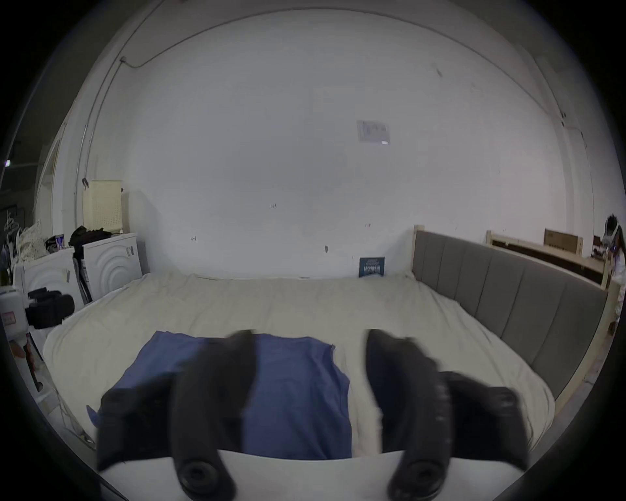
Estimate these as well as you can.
How far is point [174, 116] from where the picture was taken in cm? A rough figure will do. Tell me briefly.

Roughly 100 centimetres from the viewpoint.

Point [244, 215] is how far from point [295, 173] in cm? A rough figure will do. Answer in a sentence.

It comes to 44 centimetres.

Check whether the distance from the camera to point [407, 192] exceeds 300 centimetres.

no

Which is closest to the camera between point [202, 334] and point [361, 168]? Tell me briefly.

Point [202, 334].

depth from camera for point [244, 215]
Measure in cm. A rough figure will do. Answer in a sentence.

The depth is 117 centimetres.

Point [304, 236]: less than 58 centimetres from camera?

no

What distance separates point [295, 173] from the camera in cm? A rough figure will do. Tell me briefly.

Looks like 112 centimetres.

